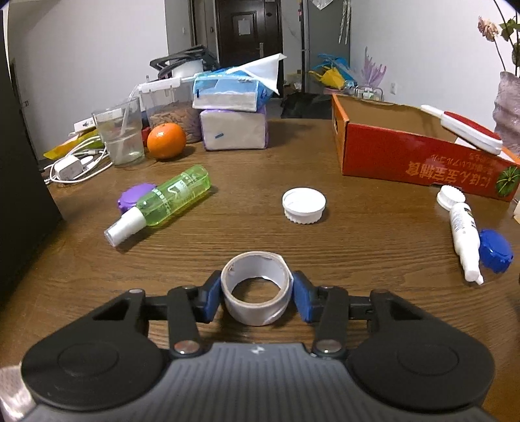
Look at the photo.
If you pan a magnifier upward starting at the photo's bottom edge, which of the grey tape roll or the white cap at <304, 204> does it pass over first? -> The grey tape roll.
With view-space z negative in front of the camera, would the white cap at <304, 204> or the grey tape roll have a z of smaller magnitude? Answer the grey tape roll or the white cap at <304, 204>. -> The grey tape roll.
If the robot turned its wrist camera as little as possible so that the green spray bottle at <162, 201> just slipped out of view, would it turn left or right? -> Right.
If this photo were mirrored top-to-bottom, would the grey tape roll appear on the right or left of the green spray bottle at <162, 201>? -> Right.
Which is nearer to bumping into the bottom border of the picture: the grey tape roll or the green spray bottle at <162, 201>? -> The grey tape roll.
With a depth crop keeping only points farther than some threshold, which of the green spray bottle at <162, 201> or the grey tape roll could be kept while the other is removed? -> The green spray bottle.
